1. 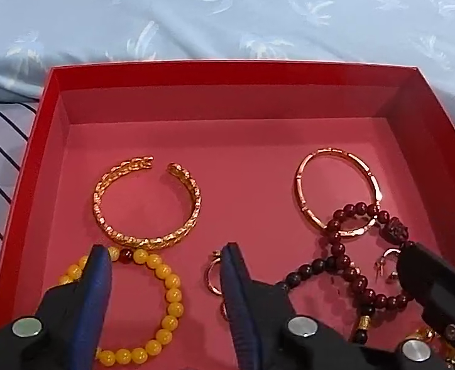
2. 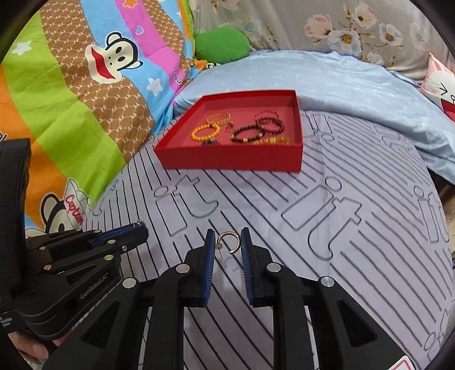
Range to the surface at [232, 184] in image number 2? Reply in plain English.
It's roughly 25.4cm from the lens.

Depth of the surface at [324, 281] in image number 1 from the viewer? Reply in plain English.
It's roughly 19.7cm from the lens.

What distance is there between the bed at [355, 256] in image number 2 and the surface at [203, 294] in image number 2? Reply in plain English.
That's roughly 17.3cm.

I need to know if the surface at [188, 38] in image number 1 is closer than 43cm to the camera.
Yes

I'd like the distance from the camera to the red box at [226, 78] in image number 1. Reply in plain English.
22.4cm from the camera.

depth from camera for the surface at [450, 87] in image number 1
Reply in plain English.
The depth is 25.4cm.

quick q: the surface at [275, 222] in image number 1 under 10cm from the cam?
No

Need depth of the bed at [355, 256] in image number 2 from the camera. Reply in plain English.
14.6cm from the camera.

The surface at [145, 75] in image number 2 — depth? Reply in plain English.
I'd say 38.9cm.

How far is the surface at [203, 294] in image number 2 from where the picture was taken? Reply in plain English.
I'd estimate 6.6cm.

